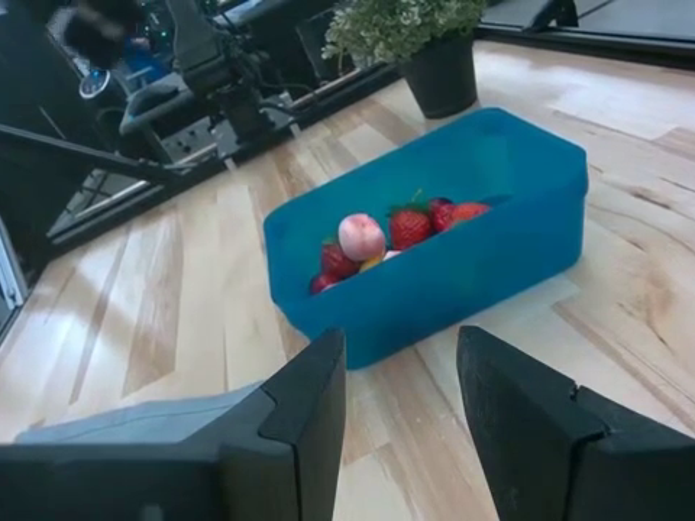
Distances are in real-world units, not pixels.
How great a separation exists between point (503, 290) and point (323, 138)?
1.417 ft

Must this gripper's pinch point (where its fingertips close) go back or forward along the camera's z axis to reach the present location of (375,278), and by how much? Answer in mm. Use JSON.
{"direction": "forward", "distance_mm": 136}

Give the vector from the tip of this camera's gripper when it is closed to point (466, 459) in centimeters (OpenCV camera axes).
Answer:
(4.2, 7.3, 10.6)

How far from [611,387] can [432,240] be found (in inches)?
4.26

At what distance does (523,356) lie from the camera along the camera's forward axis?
8.6 centimetres

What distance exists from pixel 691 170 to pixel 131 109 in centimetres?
107.8

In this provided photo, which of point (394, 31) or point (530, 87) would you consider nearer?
point (394, 31)

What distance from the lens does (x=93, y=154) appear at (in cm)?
65.8

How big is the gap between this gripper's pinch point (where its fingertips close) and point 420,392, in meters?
0.157

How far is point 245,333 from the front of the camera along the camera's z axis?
0.362 meters

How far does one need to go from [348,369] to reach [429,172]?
0.162 metres

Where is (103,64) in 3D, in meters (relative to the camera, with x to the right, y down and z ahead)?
(-0.193, -0.155, 0.372)

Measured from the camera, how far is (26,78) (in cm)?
428.7

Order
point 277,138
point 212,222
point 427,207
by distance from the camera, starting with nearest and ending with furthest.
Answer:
point 427,207 → point 212,222 → point 277,138

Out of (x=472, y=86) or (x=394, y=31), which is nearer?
(x=394, y=31)

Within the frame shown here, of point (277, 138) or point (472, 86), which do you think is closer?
point (472, 86)

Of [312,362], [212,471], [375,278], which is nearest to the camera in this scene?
[212,471]

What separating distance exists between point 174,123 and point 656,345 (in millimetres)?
1025

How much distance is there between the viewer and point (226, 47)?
2.028 ft

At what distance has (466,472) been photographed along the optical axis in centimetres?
21.0

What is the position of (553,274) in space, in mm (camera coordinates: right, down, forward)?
(124, 8, 278)

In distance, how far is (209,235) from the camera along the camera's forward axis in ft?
1.771

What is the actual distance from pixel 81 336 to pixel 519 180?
1.421 ft

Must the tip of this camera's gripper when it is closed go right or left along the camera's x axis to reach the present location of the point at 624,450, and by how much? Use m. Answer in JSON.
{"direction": "right", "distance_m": 0.018}

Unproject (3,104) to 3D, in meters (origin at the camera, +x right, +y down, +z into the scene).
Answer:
(-2.857, -1.293, 3.922)

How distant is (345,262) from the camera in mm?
338

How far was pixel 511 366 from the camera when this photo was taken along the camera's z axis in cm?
8.1
